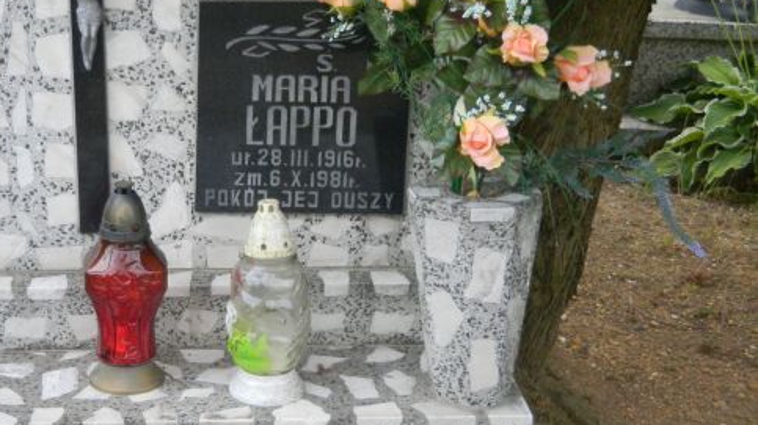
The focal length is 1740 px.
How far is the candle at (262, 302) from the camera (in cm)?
239.6
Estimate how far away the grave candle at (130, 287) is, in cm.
243.0
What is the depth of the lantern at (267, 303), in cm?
239.6
